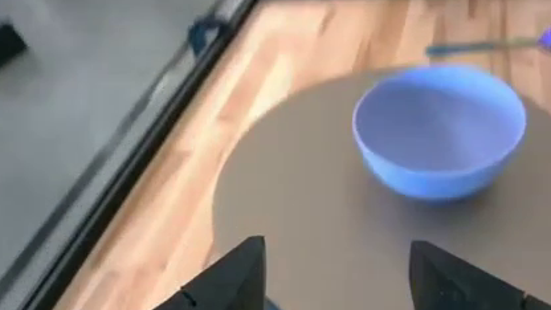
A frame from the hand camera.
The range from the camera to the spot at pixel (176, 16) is 2.424 m.
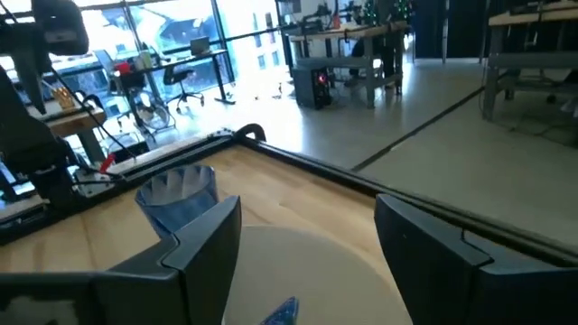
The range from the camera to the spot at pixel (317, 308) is 0.287 m.
